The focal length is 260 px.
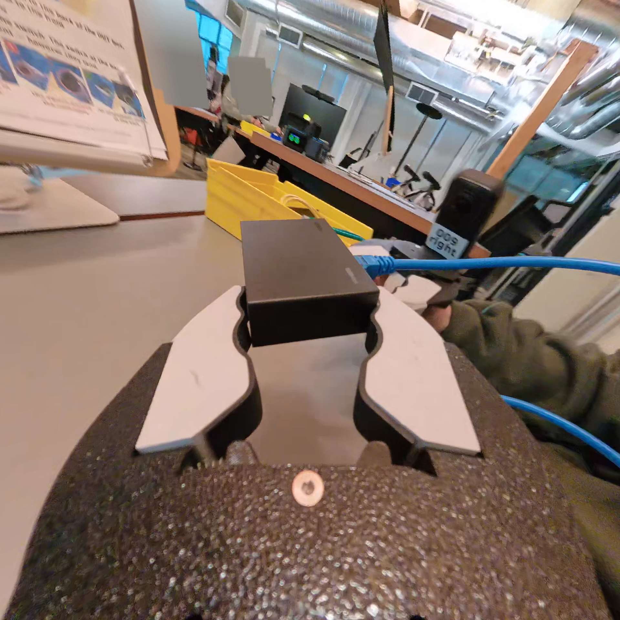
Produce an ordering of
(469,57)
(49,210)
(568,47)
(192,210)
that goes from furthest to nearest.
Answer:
(469,57) → (568,47) → (192,210) → (49,210)

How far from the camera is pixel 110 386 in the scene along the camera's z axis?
19.1 cm

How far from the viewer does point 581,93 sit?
108.54 inches

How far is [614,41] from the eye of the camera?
2306 millimetres

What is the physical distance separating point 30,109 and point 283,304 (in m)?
0.310

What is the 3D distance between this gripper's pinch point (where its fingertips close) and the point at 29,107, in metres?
0.298

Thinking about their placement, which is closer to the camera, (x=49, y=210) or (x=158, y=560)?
(x=158, y=560)

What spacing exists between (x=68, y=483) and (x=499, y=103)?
667.4 cm

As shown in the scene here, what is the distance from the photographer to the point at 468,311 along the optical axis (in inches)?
13.01

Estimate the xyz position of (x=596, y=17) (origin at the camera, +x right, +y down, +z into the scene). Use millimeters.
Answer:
(2476, -2520, 2244)

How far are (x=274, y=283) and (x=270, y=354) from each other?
0.190 m

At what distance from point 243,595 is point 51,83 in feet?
1.268

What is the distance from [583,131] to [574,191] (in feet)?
5.133

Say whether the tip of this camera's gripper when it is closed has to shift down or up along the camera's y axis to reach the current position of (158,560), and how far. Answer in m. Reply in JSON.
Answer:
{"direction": "down", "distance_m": 0.050}

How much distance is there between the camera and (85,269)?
274 mm

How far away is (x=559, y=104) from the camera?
305.8cm

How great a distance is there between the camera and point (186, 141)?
4.331 meters

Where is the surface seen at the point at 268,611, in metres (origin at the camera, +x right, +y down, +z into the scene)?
(-0.006, 0.042, 0.036)

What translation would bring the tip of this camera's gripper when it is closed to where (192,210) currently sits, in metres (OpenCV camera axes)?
(-0.231, -0.186, 0.372)

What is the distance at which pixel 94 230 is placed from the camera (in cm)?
33.5

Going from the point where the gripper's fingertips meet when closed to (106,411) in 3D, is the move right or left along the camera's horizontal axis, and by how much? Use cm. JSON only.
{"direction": "left", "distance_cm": 5.1}

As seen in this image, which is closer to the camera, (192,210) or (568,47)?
(192,210)

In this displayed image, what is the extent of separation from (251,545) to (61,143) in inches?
13.47

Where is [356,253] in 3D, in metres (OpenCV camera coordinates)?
(0.043, -0.051, 0.237)

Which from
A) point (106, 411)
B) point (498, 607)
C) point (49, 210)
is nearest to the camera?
point (498, 607)

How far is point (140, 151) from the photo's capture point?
30.4 centimetres

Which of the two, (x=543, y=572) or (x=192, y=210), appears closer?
(x=543, y=572)
